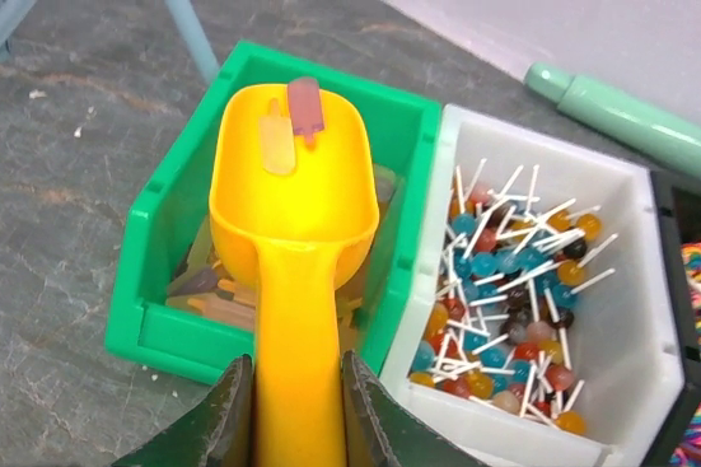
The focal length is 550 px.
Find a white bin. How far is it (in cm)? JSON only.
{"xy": [621, 336], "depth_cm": 26.4}
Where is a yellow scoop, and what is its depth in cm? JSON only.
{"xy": [295, 216], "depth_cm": 19.3}
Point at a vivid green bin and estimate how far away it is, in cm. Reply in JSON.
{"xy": [160, 336], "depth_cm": 24.3}
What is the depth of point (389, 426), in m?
0.096
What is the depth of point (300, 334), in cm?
14.3
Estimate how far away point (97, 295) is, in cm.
29.2
